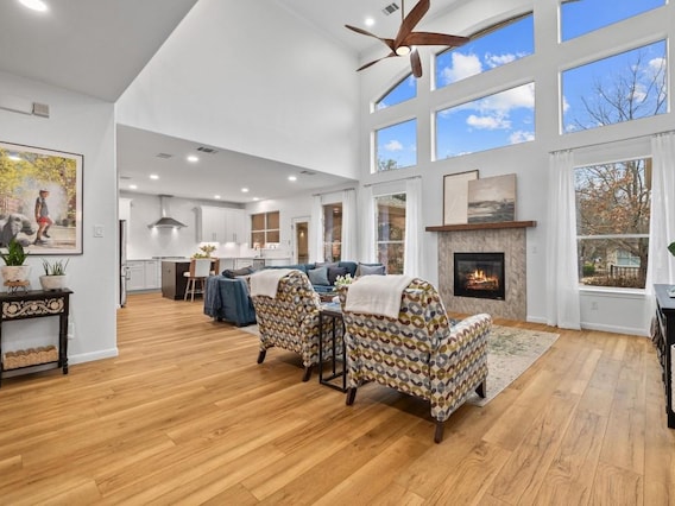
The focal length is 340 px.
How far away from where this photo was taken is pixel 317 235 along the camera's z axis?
873cm

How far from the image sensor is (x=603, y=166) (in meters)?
4.65

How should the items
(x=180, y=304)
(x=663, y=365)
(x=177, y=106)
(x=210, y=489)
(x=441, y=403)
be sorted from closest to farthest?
(x=210, y=489)
(x=441, y=403)
(x=663, y=365)
(x=177, y=106)
(x=180, y=304)

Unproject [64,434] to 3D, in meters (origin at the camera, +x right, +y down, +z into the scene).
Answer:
(-1.70, 1.13, 2.20)

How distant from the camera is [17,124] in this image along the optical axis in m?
3.24

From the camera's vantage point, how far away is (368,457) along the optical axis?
6.09 ft

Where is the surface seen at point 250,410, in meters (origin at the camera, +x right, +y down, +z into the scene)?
(-0.62, 1.13, 2.46)

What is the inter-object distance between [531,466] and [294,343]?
6.49 ft

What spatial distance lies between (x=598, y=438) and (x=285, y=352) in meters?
2.85

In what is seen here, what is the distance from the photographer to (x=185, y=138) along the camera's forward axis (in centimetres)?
477

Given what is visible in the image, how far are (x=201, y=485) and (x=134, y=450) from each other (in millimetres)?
587

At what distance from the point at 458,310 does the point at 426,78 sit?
451 centimetres

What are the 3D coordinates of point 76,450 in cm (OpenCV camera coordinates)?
(-149, 114, 201)

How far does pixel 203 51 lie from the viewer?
16.3ft

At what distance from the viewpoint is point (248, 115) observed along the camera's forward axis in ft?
18.0

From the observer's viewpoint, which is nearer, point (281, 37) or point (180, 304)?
point (281, 37)

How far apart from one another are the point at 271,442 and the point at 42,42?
10.9ft

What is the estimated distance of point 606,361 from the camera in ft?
10.9

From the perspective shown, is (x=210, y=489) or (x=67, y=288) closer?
(x=210, y=489)

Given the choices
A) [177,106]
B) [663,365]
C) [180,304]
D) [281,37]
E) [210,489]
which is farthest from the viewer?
[180,304]

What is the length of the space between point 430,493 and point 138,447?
1659mm

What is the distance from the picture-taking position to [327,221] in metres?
8.79
